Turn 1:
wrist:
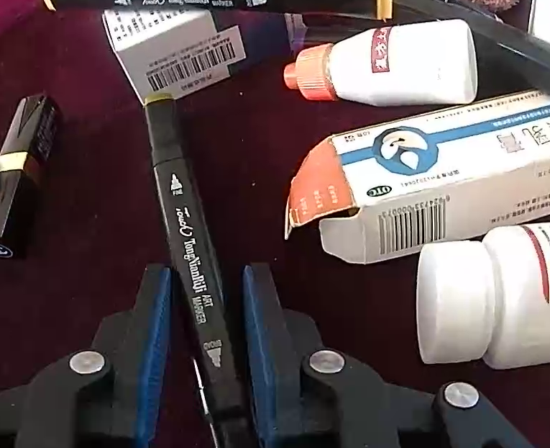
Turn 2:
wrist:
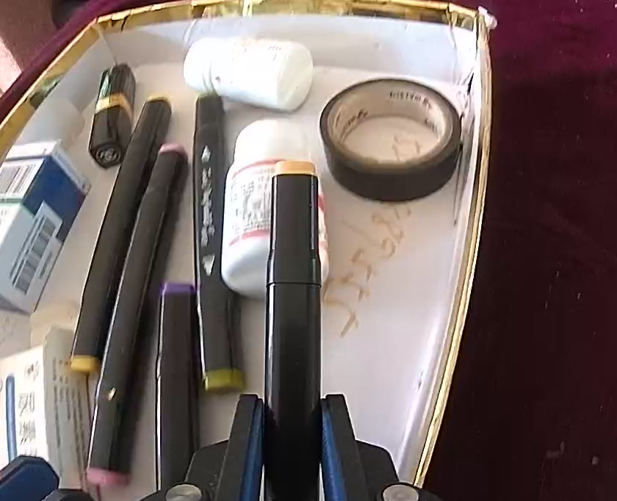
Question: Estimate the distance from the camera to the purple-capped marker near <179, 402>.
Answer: roughly 13.5cm

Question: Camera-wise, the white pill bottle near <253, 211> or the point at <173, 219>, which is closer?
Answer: the white pill bottle near <253, 211>

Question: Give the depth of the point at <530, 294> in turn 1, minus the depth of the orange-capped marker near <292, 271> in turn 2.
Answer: -3.2cm

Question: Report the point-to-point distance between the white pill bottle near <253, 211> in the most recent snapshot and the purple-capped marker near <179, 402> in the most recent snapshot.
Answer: roughly 6.5cm

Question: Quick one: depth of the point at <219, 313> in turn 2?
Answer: roughly 14.7cm

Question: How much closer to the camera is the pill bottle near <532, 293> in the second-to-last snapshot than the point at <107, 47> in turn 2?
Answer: 16.2cm

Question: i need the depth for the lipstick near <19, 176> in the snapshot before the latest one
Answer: roughly 14.9cm

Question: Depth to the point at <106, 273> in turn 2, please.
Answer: roughly 16.4cm

